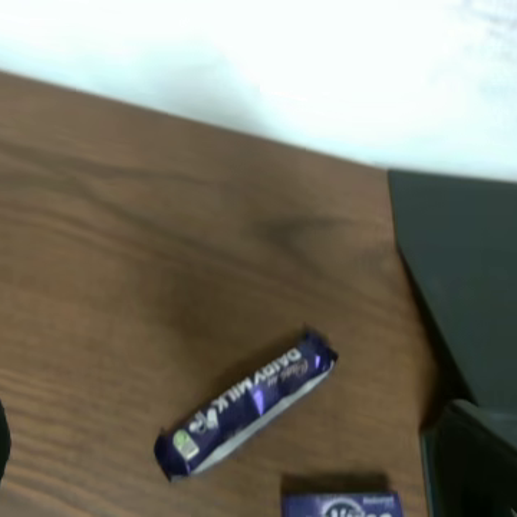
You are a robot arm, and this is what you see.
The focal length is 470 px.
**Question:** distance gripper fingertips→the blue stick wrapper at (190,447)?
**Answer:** The gap is 22.8 centimeters.

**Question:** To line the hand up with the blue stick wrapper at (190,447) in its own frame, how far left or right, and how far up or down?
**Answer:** You'd move 1.8 centimeters to the left and 17.2 centimeters down.

